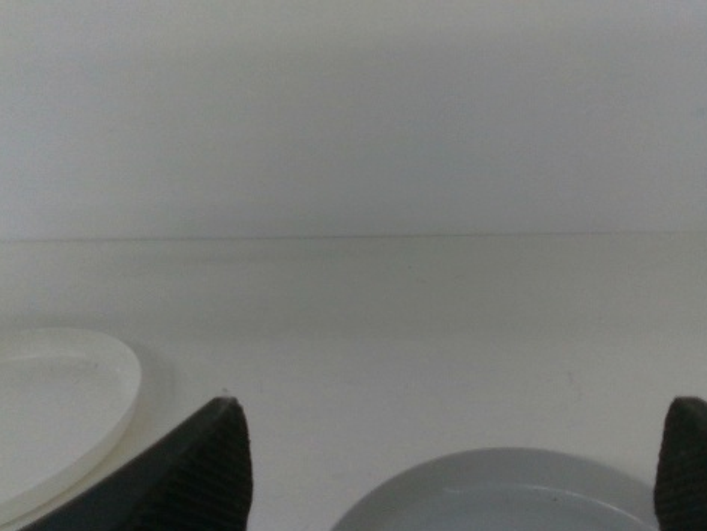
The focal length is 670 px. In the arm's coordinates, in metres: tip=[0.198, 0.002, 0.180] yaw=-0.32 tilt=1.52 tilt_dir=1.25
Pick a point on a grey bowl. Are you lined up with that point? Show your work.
Grey bowl: at (495, 501)
Going straight down, the gripper lands: below the image
Error right in the image ≈ 0.024 m
Error up in the image ≈ 0.172 m
Image right, in the arm's axes = (cos(yaw), sin(yaw)) = (cos(-0.32), sin(-0.32)) = (0.949, -0.315)
Image up, in the arm's axes = (-sin(yaw), cos(yaw)) = (0.315, 0.949)
Move = error right × image right + error up × image up = 0.024 × (0.949, -0.315) + 0.172 × (0.315, 0.949) = (0.077, 0.156) m
Goal = tip + move = (0.198, 0.002) + (0.077, 0.156) = (0.275, 0.158) m
Length of the move = √(0.077² + 0.156²) = 0.174 m
Lined up (within 0.02 m)? 0.174 ≥ 0.02, so no
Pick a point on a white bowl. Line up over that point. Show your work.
White bowl: at (30, 397)
Going straight down, the gripper lands: below the image
Error right in the image ≈ -0.264 m
Error up in the image ≈ 0.270 m
Image right, in the arm's axes = (cos(yaw), sin(yaw)) = (cos(-0.32), sin(-0.32)) = (0.949, -0.315)
Image up, in the arm's axes = (-sin(yaw), cos(yaw)) = (0.315, 0.949)
Move = error right × image right + error up × image up = -0.264 × (0.949, -0.315) + 0.270 × (0.315, 0.949) = (-0.165, 0.339) m
Goal = tip + move = (0.198, 0.002) + (-0.165, 0.339) = (0.033, 0.341) m
Length of the move = √((-0.165)² + 0.339²) = 0.377 m
Lined up before the move (within 0.02 m)? 0.377 ≥ 0.02, so no
